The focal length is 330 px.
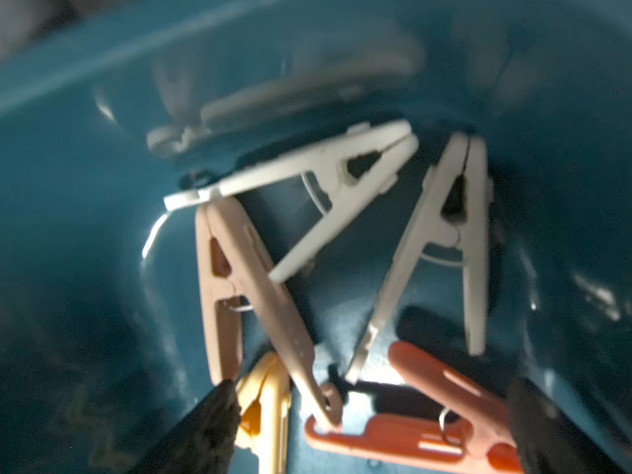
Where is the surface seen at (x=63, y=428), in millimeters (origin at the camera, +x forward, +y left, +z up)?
(114, 73, -52)

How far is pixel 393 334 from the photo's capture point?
0.108 m

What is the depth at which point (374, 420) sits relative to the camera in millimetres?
115

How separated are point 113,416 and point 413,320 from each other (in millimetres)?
105

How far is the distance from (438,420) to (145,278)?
113mm

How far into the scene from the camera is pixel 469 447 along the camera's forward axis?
0.100 metres

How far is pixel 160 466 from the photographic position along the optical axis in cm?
7.9

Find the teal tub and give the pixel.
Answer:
[38,96]

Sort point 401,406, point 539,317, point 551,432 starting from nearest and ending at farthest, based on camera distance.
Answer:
point 551,432 → point 539,317 → point 401,406

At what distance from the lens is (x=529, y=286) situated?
0.297ft

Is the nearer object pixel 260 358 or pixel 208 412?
pixel 208 412

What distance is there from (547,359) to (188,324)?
0.401ft

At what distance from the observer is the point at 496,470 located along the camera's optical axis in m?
0.099

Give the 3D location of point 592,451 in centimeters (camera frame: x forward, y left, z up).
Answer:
(5.8, -5.3, -3.9)

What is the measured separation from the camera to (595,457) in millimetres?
57

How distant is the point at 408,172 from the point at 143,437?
0.413 ft

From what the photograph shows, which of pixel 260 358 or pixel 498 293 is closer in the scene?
pixel 498 293

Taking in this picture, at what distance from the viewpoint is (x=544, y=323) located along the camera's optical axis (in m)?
0.090
